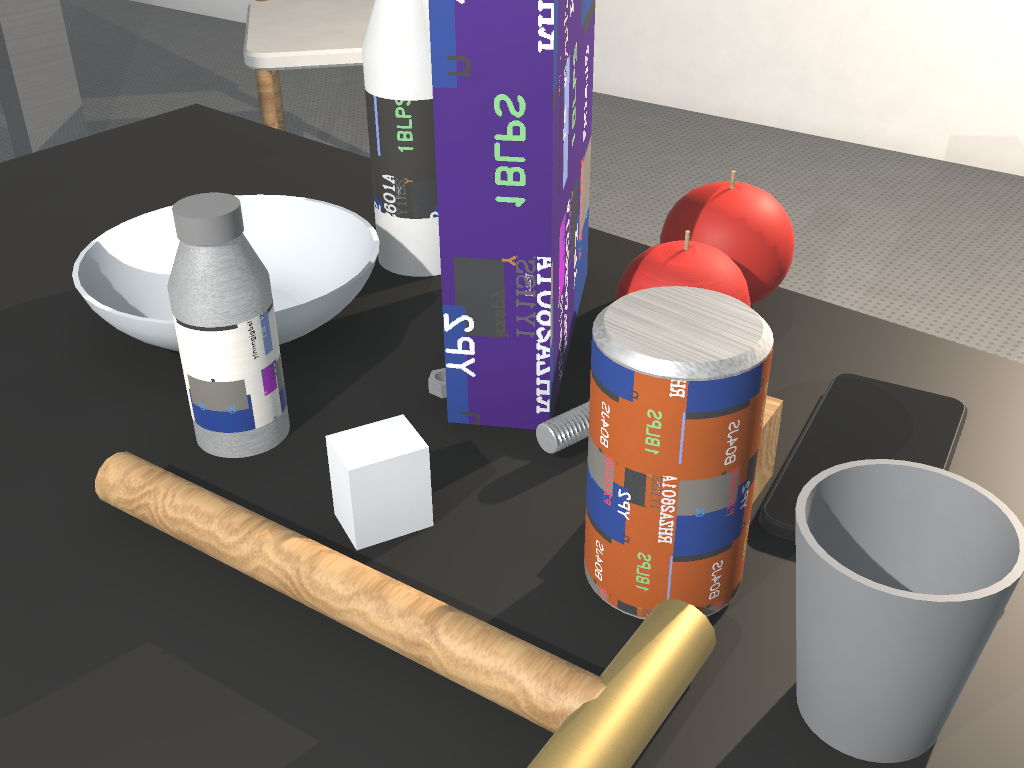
> I need to know which is nearer the camera, the bottle at x=226, y=330 or the cup at x=884, y=637. Return JSON.
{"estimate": "cup"}
> At what distance from the camera does the can at x=673, y=446 appear? (Unit: m) Return JSON.
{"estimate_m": 0.397}
> Depth order question: does pixel x=734, y=210 come after the block at x=380, y=481 going away from the camera? Return JSON.
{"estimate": true}
> Does pixel x=518, y=310 lie beyond 0.2m of the camera? Return JSON.
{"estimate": true}
> How far off is pixel x=659, y=428 from whoever took this picture? (Unit: m) Return JSON.
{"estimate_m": 0.395}
> Is pixel x=409, y=64 nearer the camera than pixel x=500, y=582, or is it the reverse? Return JSON.
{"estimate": "pixel x=500, y=582"}
